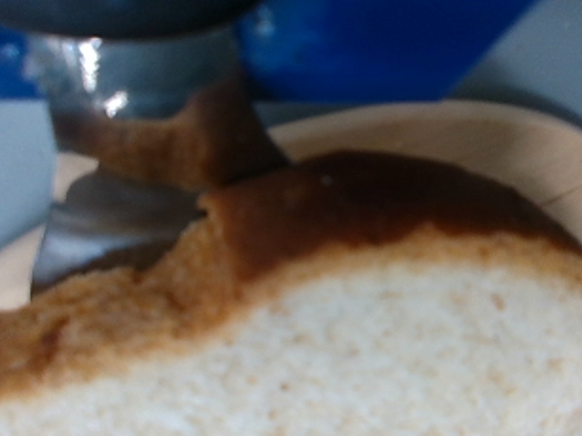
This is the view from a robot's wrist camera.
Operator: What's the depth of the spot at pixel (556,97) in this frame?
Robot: 5.1 inches
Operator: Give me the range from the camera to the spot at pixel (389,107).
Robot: 4.3 inches
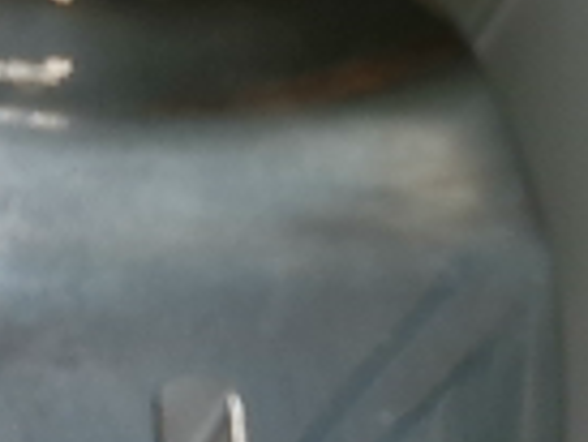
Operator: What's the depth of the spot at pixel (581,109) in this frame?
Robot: 4.9 inches
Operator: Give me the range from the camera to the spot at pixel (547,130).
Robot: 5.0 inches
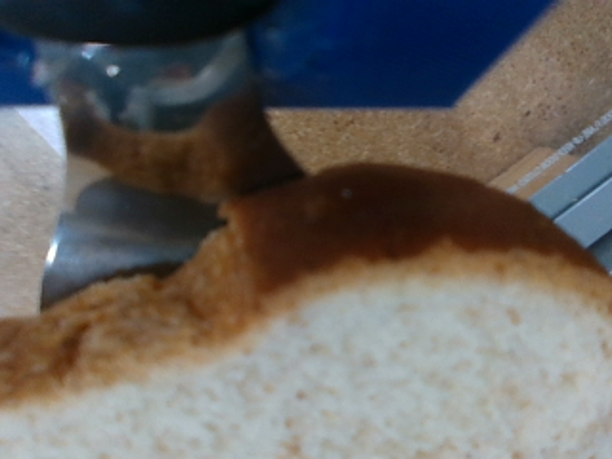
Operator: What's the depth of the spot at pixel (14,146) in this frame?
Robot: 8.3 inches
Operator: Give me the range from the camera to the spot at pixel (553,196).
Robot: 7.1 inches
